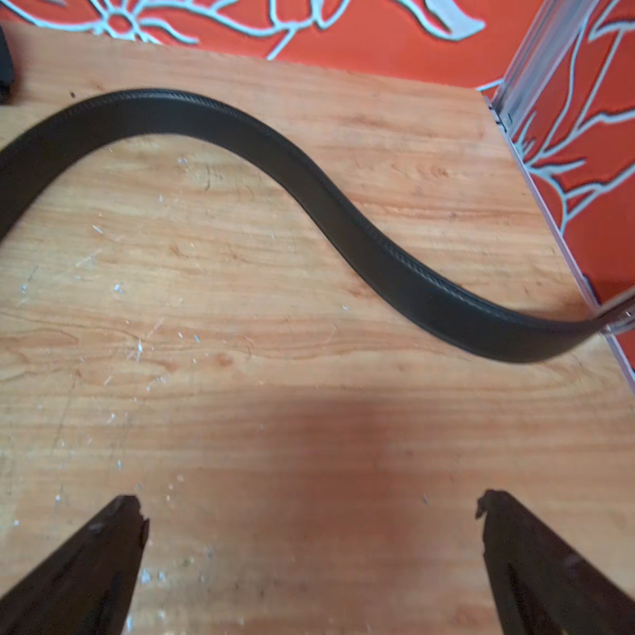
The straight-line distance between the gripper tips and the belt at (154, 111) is 30 centimeters.
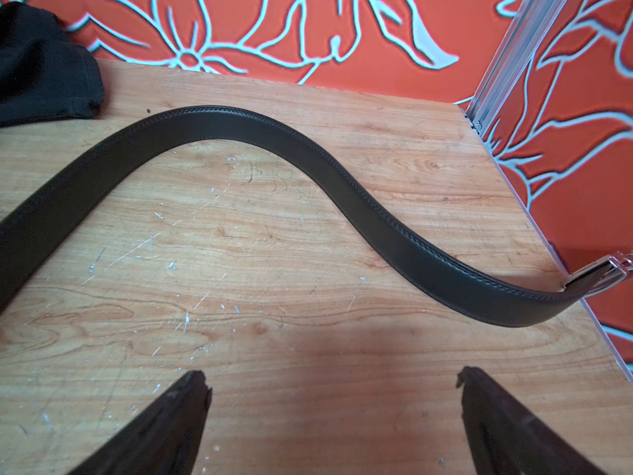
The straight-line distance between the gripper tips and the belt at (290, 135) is 22 centimeters.
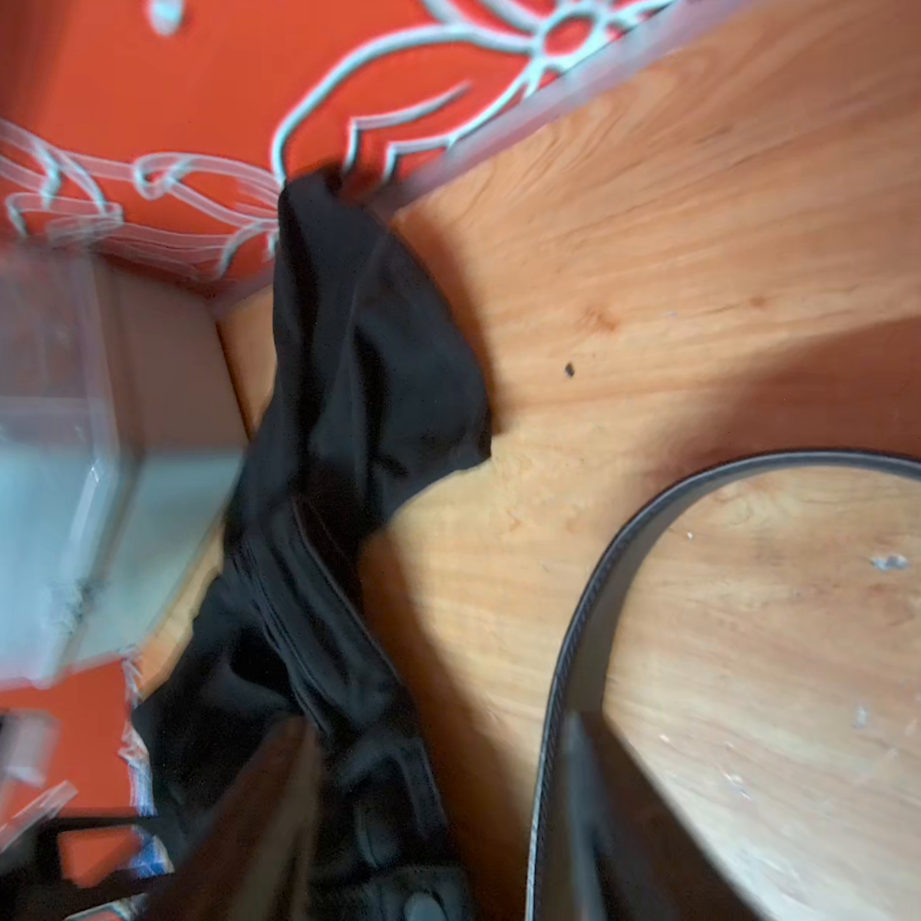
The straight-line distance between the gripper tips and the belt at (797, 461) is 14 centimeters.
